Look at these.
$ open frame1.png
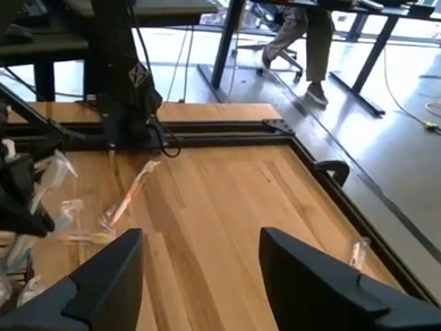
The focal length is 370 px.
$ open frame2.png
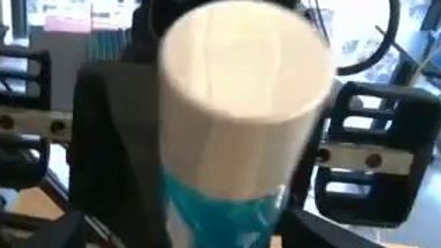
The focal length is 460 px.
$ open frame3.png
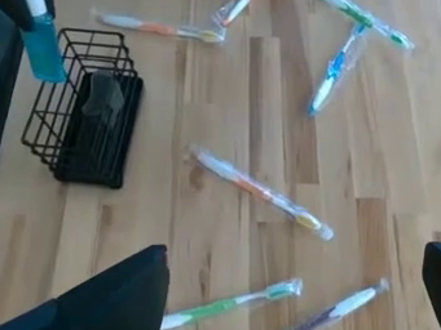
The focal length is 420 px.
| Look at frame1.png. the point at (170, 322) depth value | 0.467 m |
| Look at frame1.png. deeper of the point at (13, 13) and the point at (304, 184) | the point at (304, 184) |
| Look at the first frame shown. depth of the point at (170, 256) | 0.551 m |
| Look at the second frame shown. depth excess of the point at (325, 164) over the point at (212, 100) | 0.128 m |
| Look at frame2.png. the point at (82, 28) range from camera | 1.408 m |
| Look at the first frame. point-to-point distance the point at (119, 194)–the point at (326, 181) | 0.423 m |
